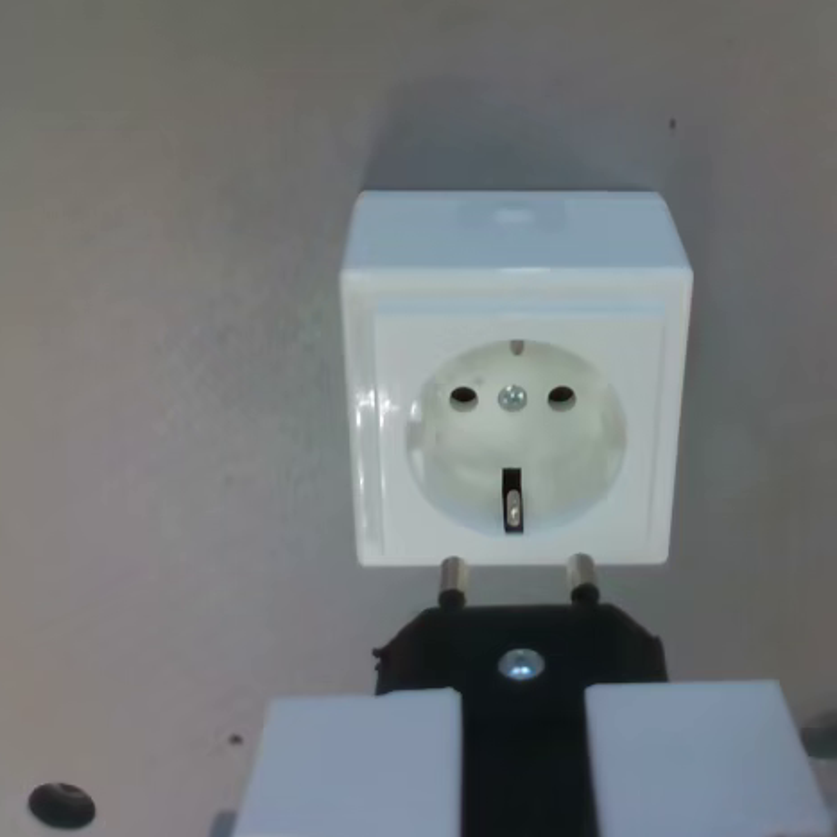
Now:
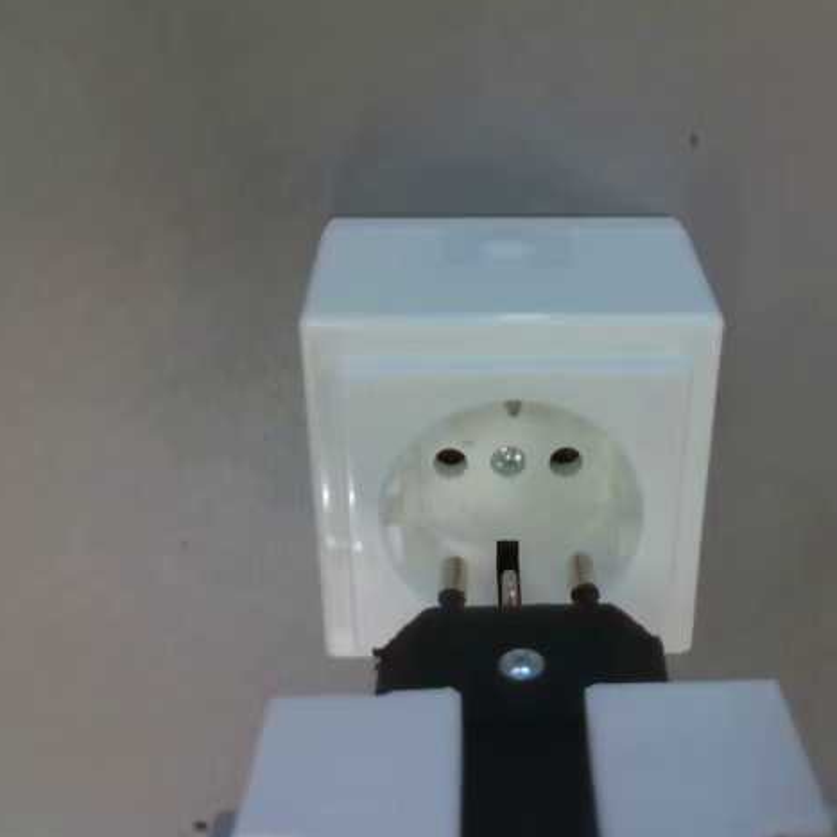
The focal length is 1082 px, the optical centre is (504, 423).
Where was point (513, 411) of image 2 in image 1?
[517, 350]
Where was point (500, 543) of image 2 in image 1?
[505, 470]
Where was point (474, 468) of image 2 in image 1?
[483, 404]
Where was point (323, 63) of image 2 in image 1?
[355, 55]
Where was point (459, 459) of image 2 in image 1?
[471, 397]
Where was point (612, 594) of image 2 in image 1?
[600, 510]
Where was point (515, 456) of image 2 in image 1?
[518, 394]
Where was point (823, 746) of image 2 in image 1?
[791, 667]
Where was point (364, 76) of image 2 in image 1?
[391, 66]
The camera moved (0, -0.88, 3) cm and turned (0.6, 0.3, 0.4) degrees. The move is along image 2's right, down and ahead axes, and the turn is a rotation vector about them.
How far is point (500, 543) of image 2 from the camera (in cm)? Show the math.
Same point in image 1: (505, 470)
Lens distortion: small
With the camera's turn undone = (505, 470) rotated by (-0.6, -0.3, -0.4) degrees = (500, 481)
Shift in y = 481 − 543 = -62 px
Pixels from centre = 481 − 423 = 58 px
Depth = (focal length × move down − pixels from centre × move ahead) ÷ shift = (1082 × (-0.88) − 58 × 3) ÷ (-62) = (-952.16 − 174) ÷ (-62) = -1126.16 ÷ (-62) = 18.2 cm
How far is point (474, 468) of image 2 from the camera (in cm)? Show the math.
Same point in image 1: (483, 404)
Lens distortion: small
With the camera's turn undone = (483, 404) rotated by (-0.6, -0.3, -0.4) degrees = (477, 415)
Shift in y = 415 − 468 = -53 px
Pixels from centre = 415 − 423 = -8 px
Depth = (focal length × move down − pixels from centre × move ahead) ÷ shift = (1082 × (-0.88) − (-8) × 3) ÷ (-53) = (-952.16 − (-24)) ÷ (-53) = -928.16 ÷ (-53) = 17.5 cm
